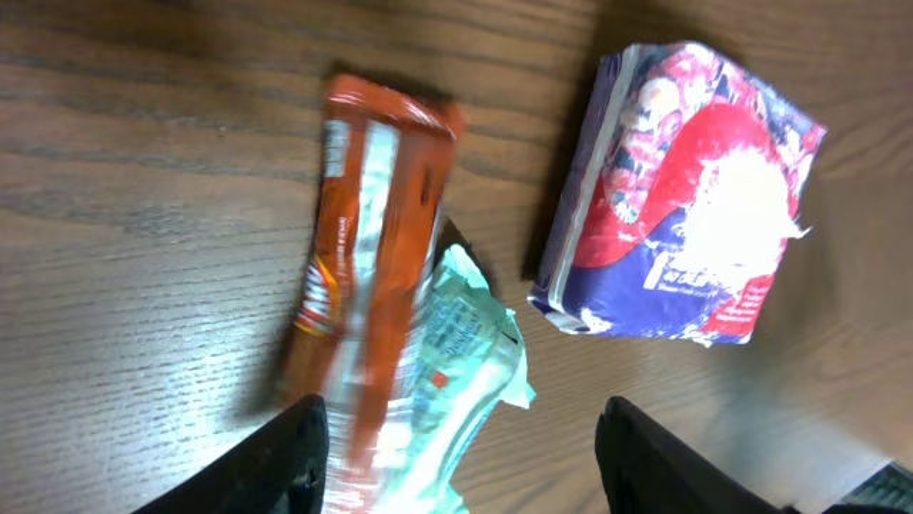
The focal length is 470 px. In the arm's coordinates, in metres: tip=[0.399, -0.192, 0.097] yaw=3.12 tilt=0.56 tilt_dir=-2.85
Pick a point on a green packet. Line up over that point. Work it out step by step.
Green packet: at (471, 369)
Going straight down, the gripper lands at: (332, 288)
Offset right in the picture ~ 0.043 m
Offset up in the picture ~ -0.030 m
Picture right, in the arm's axes = (cos(yaw), sin(yaw)) = (cos(3.12), sin(3.12)) = (-1.000, 0.022)
Picture up, in the arm's axes = (-sin(yaw), cos(yaw)) = (-0.022, -1.000)
Move = offset right * picture right + offset up * picture up = 0.043 * (-1.000, 0.022) + (-0.030) * (-0.022, -1.000) = (-0.042, 0.031) m
Target = tip + move = (0.399, -0.192) + (-0.042, 0.031) = (0.357, -0.161) m
Length of the move = sqrt((-0.042)**2 + 0.031**2) = 0.052 m
Already lined up (within 0.02 m)? 0.052 >= 0.02, so no
